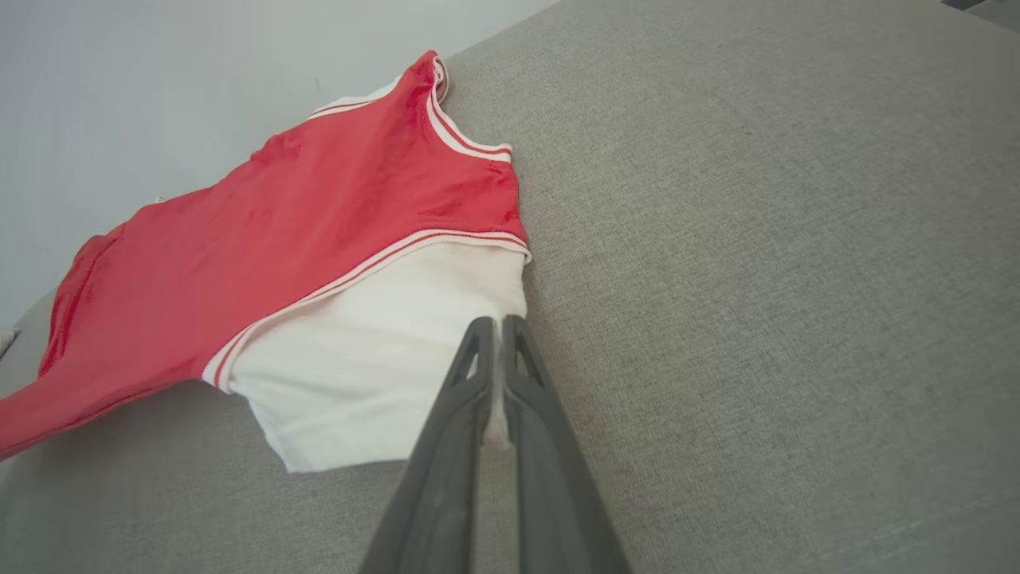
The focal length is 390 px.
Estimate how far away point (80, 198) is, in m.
0.563
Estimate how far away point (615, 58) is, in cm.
27.0
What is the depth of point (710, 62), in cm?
23.6
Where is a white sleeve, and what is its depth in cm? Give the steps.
Pixel: (375, 383)
Edges: (262, 429), (523, 291)
Apparent size = √((523 − 262)² + (429 − 291)²) = 295 px
Actual size ≈ 12.6 cm
Depth = focal length × actual size / apparent size = 390 × 12.6 / 295 = 16.7 cm
